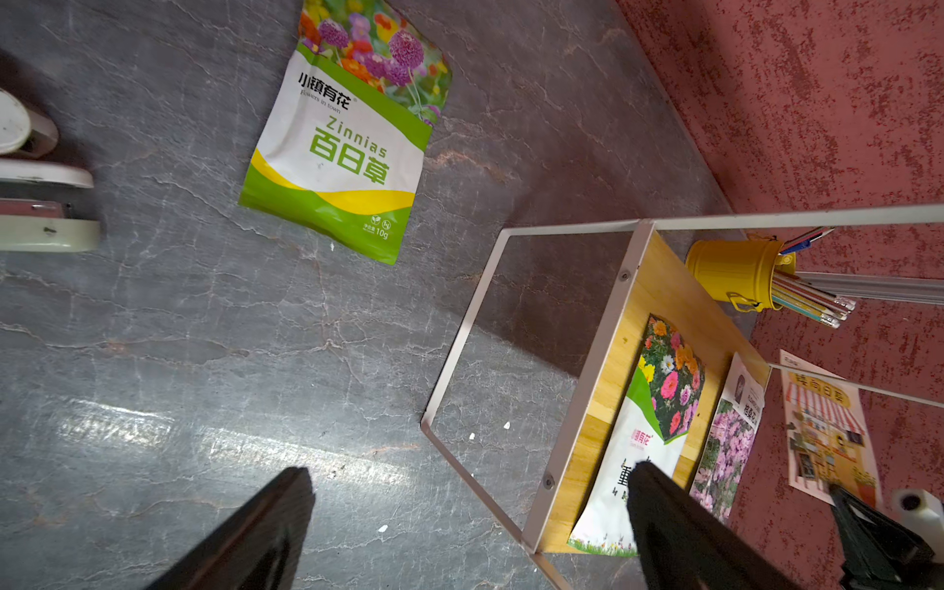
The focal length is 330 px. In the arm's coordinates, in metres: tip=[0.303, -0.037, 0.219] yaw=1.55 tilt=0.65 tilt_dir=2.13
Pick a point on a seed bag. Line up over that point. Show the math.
Seed bag: at (336, 166)
Spot straight below the gripper: (330, 329)
Gap right in the picture ~ 0.009 m
Gap up in the picture ~ 0.118 m
Picture right, in the arm's axes = (cos(yaw), sin(yaw)) = (cos(1.55), sin(1.55)) = (0.021, 1.000)
Picture up, in the arm's axes = (-sin(yaw), cos(yaw)) = (-1.000, 0.021)
Move = gap right * picture right + gap up * picture up = 0.009 * (0.021, 1.000) + 0.118 * (-1.000, 0.021) = (-0.118, 0.011) m
New position = tip + move = (0.303, -0.037) + (-0.118, 0.011) = (0.185, -0.026) m
Distance to move = sqrt((-0.118)**2 + 0.011**2) = 0.119 m
Lined up to begin with (within 0.02 m)? 0.119 >= 0.02, so no
